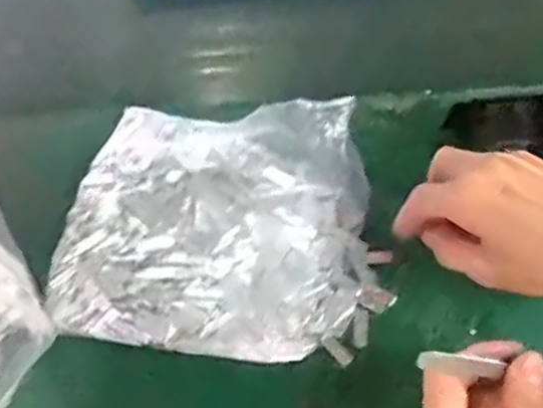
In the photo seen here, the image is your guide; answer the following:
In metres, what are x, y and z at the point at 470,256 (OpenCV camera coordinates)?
(0.111, 0.030, 0.350)

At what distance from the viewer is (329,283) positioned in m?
0.421

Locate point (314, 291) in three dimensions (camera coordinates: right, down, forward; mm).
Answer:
(29, 59, 419)

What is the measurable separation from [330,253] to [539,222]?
15.4 cm

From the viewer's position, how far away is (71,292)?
1.416 ft

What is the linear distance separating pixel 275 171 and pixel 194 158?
0.197 ft

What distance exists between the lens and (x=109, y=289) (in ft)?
1.383

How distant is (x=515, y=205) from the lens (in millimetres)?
316

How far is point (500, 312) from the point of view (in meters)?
0.394

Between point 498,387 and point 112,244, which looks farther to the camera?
point 112,244

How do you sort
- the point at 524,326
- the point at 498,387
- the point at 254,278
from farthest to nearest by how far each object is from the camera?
the point at 254,278, the point at 524,326, the point at 498,387

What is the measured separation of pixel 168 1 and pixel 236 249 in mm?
348

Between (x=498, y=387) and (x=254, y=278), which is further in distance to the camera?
(x=254, y=278)

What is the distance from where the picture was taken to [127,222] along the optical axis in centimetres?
45.8

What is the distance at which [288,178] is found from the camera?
1.554ft

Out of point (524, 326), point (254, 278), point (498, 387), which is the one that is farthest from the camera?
point (254, 278)

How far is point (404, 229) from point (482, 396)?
0.417 feet

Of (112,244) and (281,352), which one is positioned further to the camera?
(112,244)

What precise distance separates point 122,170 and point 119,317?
0.112 meters

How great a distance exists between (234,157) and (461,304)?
7.58 inches

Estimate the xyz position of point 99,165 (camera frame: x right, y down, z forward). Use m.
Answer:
(-0.119, -0.024, 0.480)

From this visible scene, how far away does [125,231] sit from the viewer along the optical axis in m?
0.452

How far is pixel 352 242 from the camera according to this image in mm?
433
